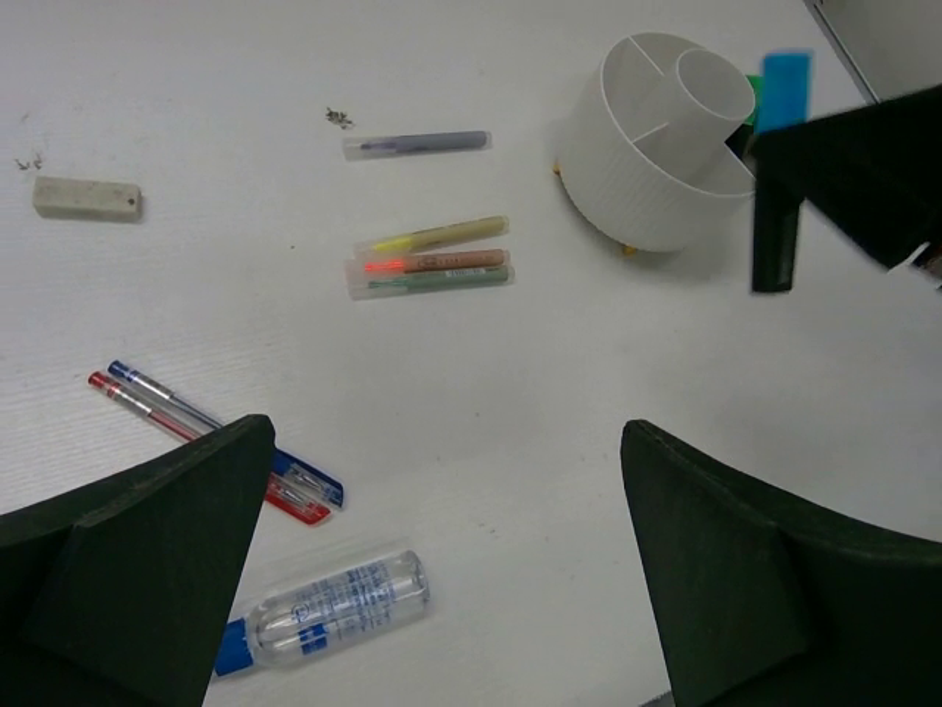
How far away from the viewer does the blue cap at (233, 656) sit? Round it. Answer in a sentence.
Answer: The blue cap at (233, 656) appears at a camera distance of 27 cm.
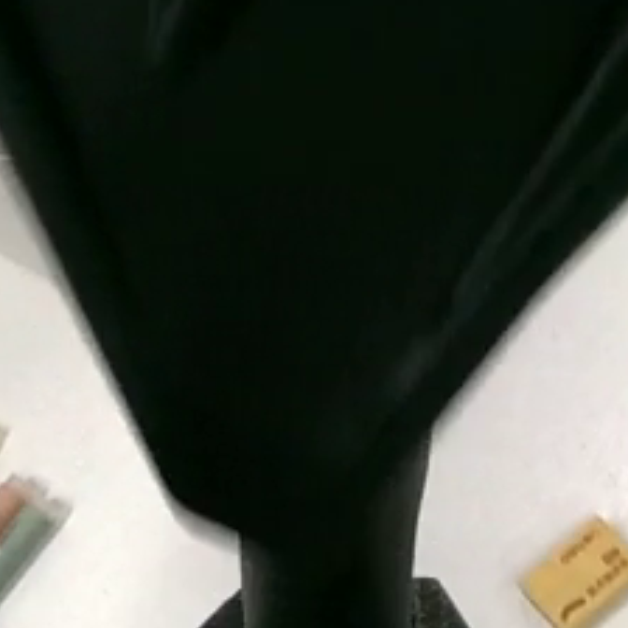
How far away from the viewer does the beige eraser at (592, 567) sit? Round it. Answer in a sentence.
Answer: The beige eraser at (592, 567) appears at a camera distance of 33 cm.
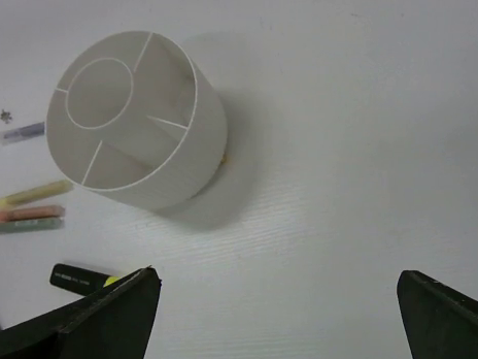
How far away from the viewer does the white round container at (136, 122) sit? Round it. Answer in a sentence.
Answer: The white round container at (136, 122) appears at a camera distance of 33 cm.
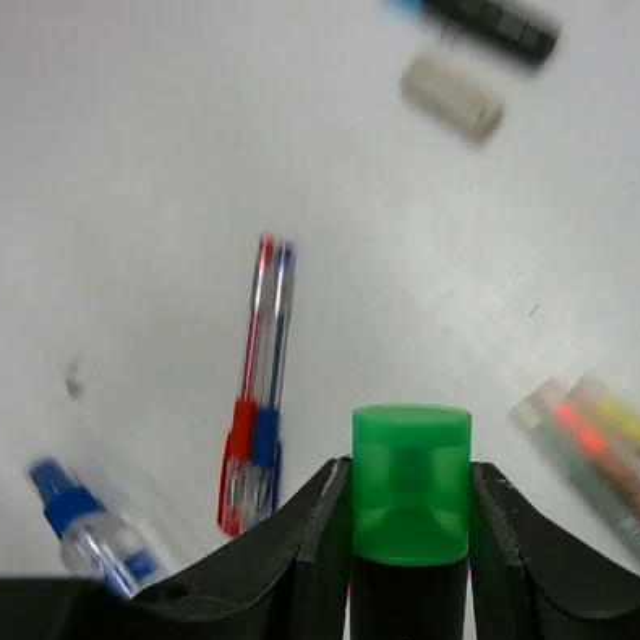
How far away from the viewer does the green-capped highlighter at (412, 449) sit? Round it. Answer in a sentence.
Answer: The green-capped highlighter at (412, 449) appears at a camera distance of 12 cm.
